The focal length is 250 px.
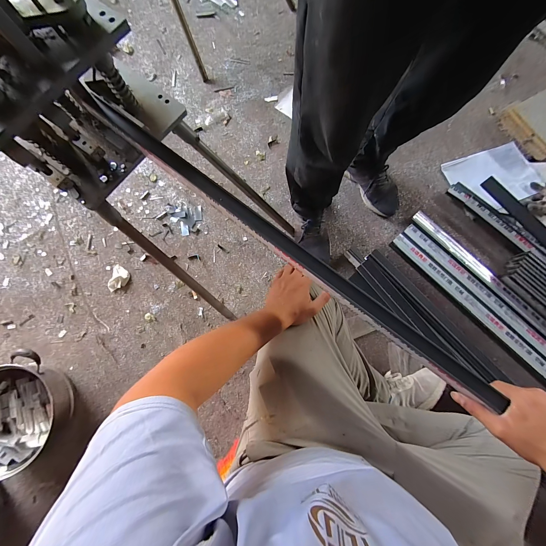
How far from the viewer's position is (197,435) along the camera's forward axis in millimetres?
250

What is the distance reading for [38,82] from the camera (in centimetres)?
36.5

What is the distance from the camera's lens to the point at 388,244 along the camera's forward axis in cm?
84.5

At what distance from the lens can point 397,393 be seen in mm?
688

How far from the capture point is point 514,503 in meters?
0.459

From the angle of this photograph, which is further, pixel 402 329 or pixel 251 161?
pixel 251 161

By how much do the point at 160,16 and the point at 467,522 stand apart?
1.805 meters

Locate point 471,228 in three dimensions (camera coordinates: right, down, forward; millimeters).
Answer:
(669, -150, 855)

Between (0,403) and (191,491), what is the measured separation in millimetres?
925

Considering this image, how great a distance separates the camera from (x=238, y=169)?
0.915 metres

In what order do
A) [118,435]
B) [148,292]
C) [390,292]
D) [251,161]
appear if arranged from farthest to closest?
[251,161] → [148,292] → [390,292] → [118,435]

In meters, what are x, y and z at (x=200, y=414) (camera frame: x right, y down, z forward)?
(-0.212, 0.411, 0.741)

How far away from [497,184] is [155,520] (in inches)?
44.09

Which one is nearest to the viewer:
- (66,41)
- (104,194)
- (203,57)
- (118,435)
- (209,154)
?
(118,435)

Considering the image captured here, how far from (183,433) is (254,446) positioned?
231 mm

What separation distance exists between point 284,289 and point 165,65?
3.557ft

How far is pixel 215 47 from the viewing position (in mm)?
1023

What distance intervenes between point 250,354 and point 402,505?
0.262m

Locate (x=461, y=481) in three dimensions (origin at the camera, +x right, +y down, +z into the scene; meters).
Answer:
(0.341, 0.379, 0.461)

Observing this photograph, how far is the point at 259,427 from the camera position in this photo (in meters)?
0.448

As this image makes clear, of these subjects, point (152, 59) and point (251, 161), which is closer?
point (251, 161)

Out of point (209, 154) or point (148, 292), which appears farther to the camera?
point (148, 292)

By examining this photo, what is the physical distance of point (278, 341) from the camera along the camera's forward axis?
509mm
